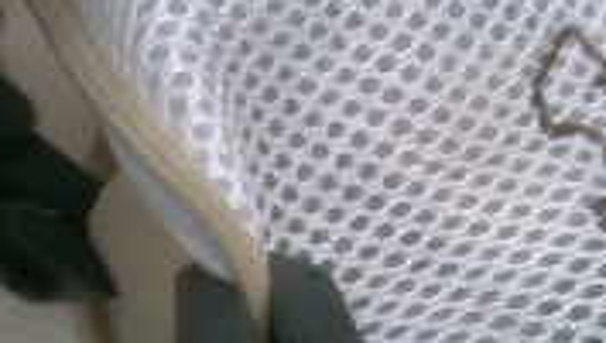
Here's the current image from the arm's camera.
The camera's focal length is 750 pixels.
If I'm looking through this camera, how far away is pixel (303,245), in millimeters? 121 mm.
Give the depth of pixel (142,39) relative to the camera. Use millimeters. 104 mm.
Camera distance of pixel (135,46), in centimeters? 10.4 cm.
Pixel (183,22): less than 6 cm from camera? No.
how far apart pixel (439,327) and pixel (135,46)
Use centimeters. 6.3 cm.
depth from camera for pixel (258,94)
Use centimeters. 12.3 cm.
